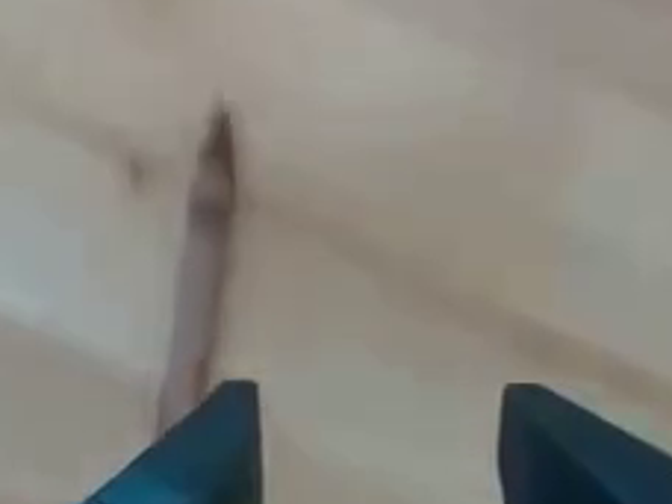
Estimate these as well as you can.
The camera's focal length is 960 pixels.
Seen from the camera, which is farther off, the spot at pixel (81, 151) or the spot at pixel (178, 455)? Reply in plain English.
I'd go with the spot at pixel (81, 151).

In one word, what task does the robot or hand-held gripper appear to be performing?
Grasping

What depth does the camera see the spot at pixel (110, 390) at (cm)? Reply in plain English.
22 centimeters from the camera.

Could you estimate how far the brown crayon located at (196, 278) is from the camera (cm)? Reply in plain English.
It's 21 centimeters away.

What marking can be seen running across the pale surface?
Blurred, brownish diagonal bands

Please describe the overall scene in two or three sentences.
A slender, grey-brown object with a dark pointed tip, resembling a crayon or pencil, lies on a pale, cream-coloured surface. Two dark blue gripper fingers enter the view from the bottom edge. The image is blurry, and fine details are difficult to discern.

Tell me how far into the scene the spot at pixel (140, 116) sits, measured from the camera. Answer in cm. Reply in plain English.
About 20 centimeters from the camera.

